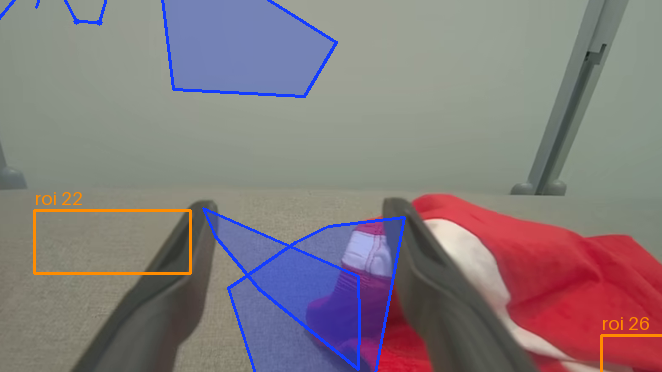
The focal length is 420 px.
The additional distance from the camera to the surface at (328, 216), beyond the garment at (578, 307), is 0.15 metres.
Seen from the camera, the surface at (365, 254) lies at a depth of 0.22 metres.
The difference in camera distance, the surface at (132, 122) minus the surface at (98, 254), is 0.35 metres.
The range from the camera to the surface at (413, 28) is 0.65 metres.
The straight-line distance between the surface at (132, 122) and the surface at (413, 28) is 0.47 metres.
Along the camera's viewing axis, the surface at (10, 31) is 0.57 metres out.
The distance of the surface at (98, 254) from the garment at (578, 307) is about 0.33 metres.
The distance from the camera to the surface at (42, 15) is 0.57 metres.
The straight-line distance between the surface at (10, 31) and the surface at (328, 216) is 0.56 metres.
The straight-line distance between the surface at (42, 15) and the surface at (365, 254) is 0.63 metres.
